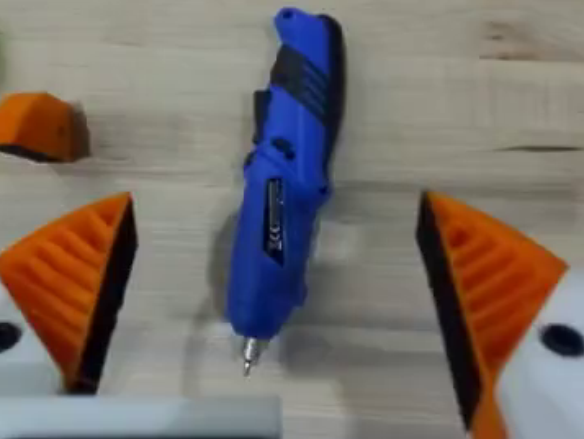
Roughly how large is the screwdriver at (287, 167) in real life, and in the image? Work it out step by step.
Actual size ≈ 22.3 cm
Edge pixels: (254, 364), (313, 13)
Size in pixels = √((313 − 254)² + (364 − 13)²) = 356 px
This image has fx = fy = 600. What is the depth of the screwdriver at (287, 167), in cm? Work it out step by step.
Depth = focal length × actual size ÷ size in pixels = 600 × 22.3 ÷ 356 = 37.6 cm
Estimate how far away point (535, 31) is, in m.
0.395
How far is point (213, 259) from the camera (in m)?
0.392
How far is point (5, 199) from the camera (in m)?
0.401
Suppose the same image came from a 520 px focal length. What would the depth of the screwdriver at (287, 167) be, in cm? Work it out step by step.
Depth = focal length × actual size ÷ size in pixels = 520 × 22.3 ÷ 356 = 32.6 cm
